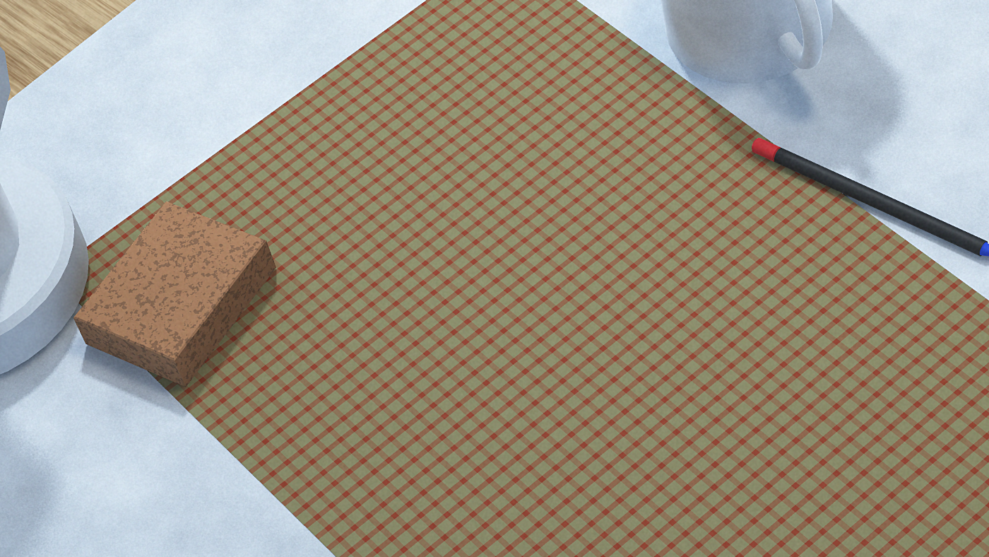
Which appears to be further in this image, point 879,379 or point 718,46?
point 718,46

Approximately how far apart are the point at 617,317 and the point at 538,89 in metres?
0.164

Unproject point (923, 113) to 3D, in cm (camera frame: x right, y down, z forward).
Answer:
(22.4, -8.6, 134.3)

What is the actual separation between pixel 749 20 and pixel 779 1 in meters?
0.019

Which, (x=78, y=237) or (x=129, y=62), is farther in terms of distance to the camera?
(x=129, y=62)

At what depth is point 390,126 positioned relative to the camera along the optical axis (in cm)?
139.6

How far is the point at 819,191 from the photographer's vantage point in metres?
1.322

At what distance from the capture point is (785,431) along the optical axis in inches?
48.64

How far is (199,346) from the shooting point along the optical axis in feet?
4.287

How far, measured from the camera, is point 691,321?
50.55 inches

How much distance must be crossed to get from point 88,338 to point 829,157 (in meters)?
0.394

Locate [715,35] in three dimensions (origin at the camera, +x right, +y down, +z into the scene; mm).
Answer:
(116, -127, 1351)

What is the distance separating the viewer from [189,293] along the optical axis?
1.314m

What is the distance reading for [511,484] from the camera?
124.2 centimetres

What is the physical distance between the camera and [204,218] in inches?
52.90

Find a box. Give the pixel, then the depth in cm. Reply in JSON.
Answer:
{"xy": [175, 293], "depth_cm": 131.6}

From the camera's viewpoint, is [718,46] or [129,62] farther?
[129,62]

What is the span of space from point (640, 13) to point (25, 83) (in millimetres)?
1131
